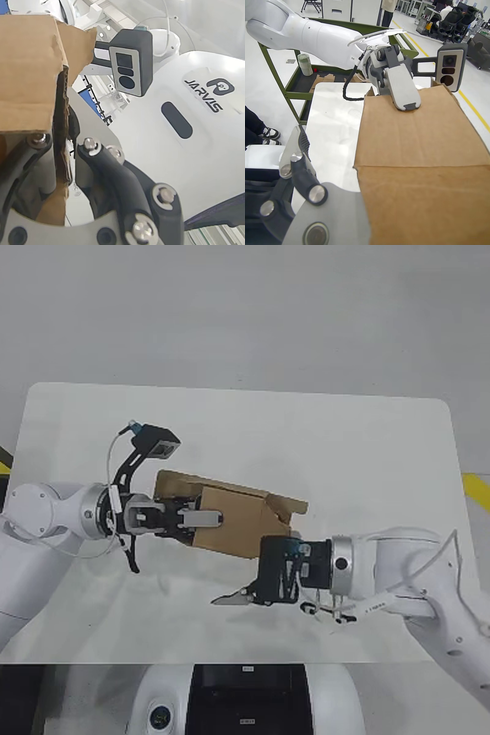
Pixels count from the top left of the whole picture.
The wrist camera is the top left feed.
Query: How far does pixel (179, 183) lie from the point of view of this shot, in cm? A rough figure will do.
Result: 35 centimetres
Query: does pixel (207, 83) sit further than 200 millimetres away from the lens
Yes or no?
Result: yes
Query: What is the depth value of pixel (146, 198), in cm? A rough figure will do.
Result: 8 centimetres
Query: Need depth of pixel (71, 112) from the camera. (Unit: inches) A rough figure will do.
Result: 4 inches
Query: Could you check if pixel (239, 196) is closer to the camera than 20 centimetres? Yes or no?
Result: no
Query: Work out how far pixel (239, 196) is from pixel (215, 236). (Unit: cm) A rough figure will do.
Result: 645 centimetres
